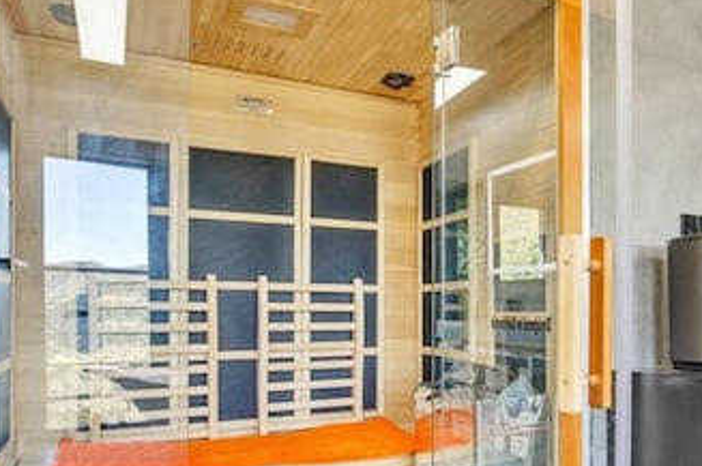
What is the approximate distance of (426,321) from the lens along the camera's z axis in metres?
3.48

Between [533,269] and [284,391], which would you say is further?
[284,391]

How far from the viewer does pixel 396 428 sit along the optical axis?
3329 mm

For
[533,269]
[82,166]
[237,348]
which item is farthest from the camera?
[237,348]

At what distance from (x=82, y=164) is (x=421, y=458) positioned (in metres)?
1.84

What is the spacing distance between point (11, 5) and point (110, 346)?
1173mm

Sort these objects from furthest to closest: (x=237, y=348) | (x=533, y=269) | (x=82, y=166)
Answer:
(x=237, y=348)
(x=82, y=166)
(x=533, y=269)

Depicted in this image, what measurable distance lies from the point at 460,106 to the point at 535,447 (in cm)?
128

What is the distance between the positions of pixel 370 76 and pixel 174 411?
209 centimetres

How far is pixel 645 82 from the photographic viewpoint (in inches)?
83.0

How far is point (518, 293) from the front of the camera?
6.55 ft

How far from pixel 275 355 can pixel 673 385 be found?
228 centimetres

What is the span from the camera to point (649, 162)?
2.06 metres

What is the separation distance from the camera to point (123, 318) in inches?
95.1

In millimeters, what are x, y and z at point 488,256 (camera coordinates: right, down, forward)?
(519, 93, 2171)

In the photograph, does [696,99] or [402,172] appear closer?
[696,99]

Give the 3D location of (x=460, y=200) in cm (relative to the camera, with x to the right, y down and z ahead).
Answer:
(44, -12, 235)

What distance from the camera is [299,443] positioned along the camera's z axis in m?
2.97

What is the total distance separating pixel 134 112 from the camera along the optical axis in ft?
8.40

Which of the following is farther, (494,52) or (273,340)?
(273,340)

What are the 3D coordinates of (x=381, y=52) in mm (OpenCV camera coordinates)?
(175, -904, 3185)

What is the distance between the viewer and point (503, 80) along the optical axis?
2191 millimetres

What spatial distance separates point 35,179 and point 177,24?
85 cm
